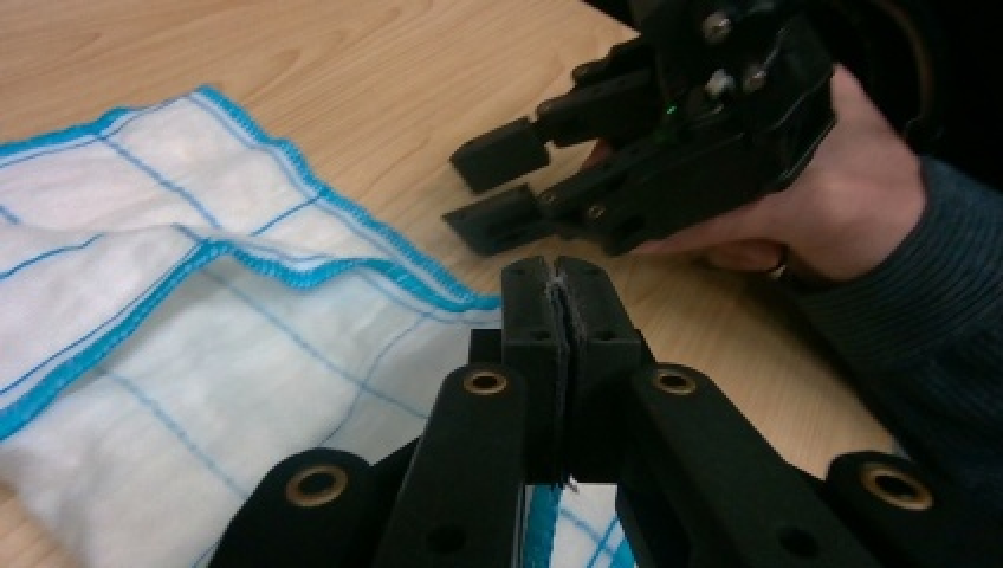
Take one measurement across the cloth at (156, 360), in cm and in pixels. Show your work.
Actual size ≈ 15.2 cm
Edge pixels: (40, 516), (306, 162)
Apparent size = √((306 − 40)² + (516 − 162)²) = 443 px
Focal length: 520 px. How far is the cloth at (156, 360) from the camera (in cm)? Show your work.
Distance = focal length × actual size / apparent size = 520 × 15.2 / 443 = 17.8 cm
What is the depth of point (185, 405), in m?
0.160
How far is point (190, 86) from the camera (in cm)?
24.7
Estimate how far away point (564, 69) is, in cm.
33.6
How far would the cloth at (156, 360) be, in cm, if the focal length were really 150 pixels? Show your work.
Distance = focal length × actual size / apparent size = 150 × 15.2 / 443 = 5.1 cm
